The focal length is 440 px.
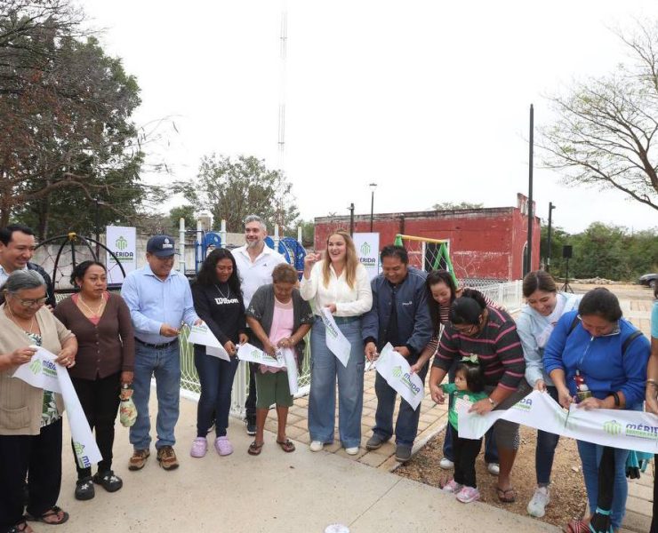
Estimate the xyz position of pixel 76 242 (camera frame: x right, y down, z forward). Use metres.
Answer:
(-9.53, -0.92, 16.81)

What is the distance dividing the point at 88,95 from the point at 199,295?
11684mm

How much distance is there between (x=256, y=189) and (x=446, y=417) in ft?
86.7

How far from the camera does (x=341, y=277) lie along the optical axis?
3697mm

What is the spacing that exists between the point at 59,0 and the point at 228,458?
1238 centimetres

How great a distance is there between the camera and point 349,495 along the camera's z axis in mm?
3068

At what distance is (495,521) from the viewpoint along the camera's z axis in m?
2.77

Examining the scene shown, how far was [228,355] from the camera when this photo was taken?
3.53 m

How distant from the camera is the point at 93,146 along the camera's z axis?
550 inches

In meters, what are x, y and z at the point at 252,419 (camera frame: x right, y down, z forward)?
(-0.71, 1.43, 4.14)

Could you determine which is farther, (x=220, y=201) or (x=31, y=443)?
(x=220, y=201)

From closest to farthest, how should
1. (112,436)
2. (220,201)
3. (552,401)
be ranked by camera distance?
(552,401) → (112,436) → (220,201)

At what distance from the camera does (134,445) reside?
137 inches

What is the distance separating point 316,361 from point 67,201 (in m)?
20.1

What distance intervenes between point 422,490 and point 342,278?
1.67 metres

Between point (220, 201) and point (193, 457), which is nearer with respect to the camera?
point (193, 457)

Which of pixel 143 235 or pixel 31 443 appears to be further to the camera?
pixel 143 235

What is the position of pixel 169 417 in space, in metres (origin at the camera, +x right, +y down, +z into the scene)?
(-1.26, 1.20, 3.53)

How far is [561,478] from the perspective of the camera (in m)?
3.38

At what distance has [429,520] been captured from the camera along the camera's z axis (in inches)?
110

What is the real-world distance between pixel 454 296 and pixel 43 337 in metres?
2.74

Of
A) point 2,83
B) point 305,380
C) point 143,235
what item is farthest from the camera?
point 143,235

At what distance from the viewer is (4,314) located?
2.47 metres
